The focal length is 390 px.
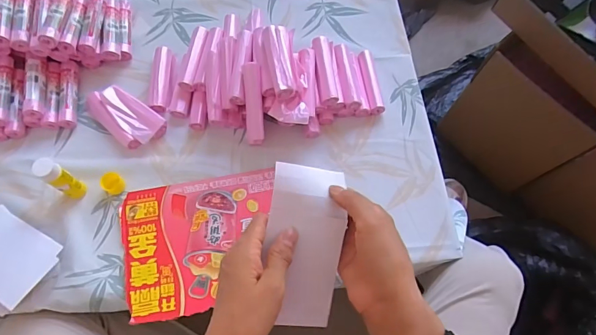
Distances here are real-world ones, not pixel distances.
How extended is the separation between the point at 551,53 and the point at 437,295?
62.8 centimetres

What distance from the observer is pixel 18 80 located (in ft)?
2.180

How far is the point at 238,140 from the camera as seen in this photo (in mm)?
685

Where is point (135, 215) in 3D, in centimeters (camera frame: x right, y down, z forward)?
(-25.5, 7.5, 61.7)

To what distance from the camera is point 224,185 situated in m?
0.645

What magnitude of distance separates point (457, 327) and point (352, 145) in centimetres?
32.4

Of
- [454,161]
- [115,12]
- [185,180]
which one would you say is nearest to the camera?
[185,180]

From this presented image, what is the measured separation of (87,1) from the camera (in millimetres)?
683

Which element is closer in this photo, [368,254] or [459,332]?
[368,254]

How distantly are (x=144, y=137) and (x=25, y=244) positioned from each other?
22.5 centimetres

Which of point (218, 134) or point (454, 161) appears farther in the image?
point (454, 161)

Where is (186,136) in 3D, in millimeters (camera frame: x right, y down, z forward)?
(-191, -53, 677)

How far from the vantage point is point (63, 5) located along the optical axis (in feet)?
2.139

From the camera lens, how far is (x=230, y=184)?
646 mm

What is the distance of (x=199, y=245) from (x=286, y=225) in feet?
0.888

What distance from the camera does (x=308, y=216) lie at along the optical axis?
0.389 meters

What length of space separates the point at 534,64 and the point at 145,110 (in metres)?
0.858

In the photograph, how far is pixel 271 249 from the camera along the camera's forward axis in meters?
0.368

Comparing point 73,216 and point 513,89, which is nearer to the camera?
point 73,216

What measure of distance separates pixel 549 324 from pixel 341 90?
841 mm

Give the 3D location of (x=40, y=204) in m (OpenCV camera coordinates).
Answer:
(-0.397, 0.057, 0.608)

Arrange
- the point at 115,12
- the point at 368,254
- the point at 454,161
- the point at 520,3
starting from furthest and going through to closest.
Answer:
the point at 454,161
the point at 520,3
the point at 115,12
the point at 368,254

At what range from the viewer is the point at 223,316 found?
1.093 feet
